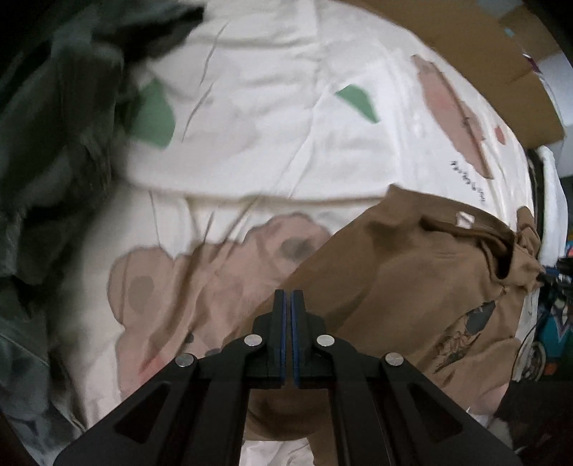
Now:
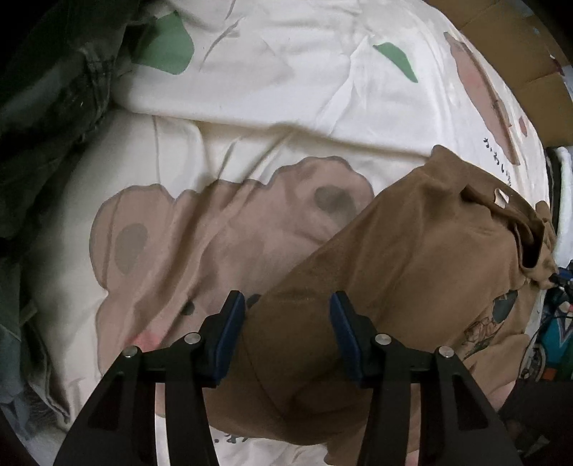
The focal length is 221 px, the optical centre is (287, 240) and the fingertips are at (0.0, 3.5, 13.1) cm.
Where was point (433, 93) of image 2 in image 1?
[394, 130]
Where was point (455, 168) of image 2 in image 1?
[409, 203]
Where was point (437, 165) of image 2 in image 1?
[390, 203]
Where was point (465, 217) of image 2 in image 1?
[425, 245]
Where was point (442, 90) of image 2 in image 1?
[405, 125]
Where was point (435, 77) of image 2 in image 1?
[398, 113]
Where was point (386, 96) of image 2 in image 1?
[346, 145]
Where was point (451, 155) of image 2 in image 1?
[403, 191]
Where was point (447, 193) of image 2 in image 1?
[400, 227]
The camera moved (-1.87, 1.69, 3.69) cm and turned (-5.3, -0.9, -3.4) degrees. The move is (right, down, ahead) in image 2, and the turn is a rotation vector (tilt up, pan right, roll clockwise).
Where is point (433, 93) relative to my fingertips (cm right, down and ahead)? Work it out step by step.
In image 1: (394, 130)
Lens distortion: too large to triangulate
Estimated depth ~ 14.8 cm
Right of the camera ~ 14.6 cm
Down from the camera ~ -14.7 cm
Offset = (right, down, depth) - fingertips = (14.6, -14.7, 14.8) - (0.0, 3.5, 13.1) = (14.6, -18.2, 1.7) cm
Between the fingers? no
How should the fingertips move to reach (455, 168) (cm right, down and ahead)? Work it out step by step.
In image 1: (409, 203)
Lens distortion: too large to triangulate
Estimated depth ~ 13.6 cm
Right of the camera ~ 13.8 cm
Down from the camera ~ -5.9 cm
Offset = (right, down, depth) - fingertips = (13.8, -5.9, 13.6) - (0.0, 3.5, 13.1) = (13.8, -9.4, 0.5) cm
Between the fingers? no
